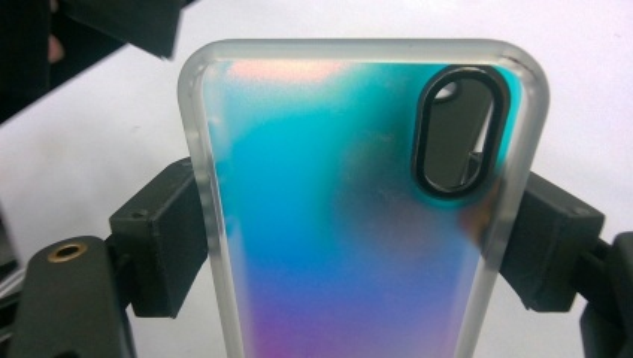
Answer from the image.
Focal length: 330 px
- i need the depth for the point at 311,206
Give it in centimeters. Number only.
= 7.9
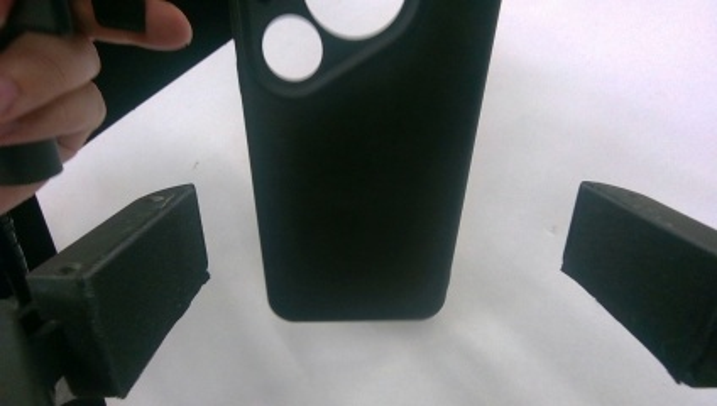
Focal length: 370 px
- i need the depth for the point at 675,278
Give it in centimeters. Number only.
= 6.6
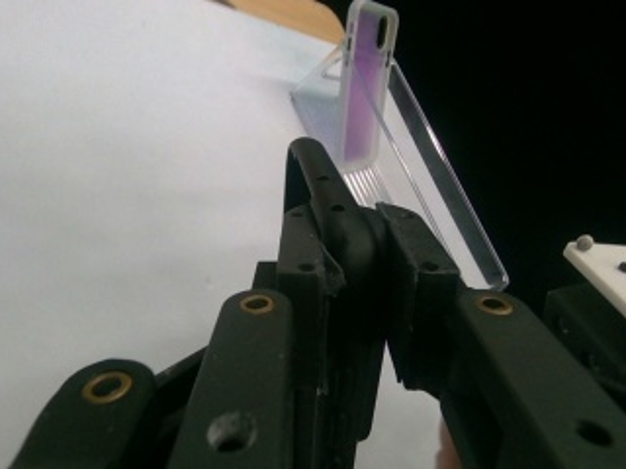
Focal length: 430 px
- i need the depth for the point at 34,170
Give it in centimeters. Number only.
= 21.0
